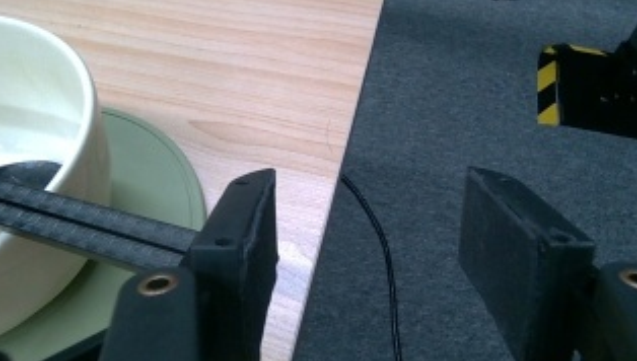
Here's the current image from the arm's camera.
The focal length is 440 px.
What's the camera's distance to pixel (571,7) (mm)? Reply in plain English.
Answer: In camera coordinates, pixel (571,7) has a depth of 1402 mm.
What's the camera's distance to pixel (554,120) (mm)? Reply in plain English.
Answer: In camera coordinates, pixel (554,120) has a depth of 1105 mm.
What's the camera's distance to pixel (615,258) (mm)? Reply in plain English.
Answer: In camera coordinates, pixel (615,258) has a depth of 900 mm.
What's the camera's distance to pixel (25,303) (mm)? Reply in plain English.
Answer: In camera coordinates, pixel (25,303) has a depth of 138 mm.
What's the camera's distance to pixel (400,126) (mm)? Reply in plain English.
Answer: In camera coordinates, pixel (400,126) has a depth of 1095 mm.
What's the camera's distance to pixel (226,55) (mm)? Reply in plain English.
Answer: In camera coordinates, pixel (226,55) has a depth of 260 mm.
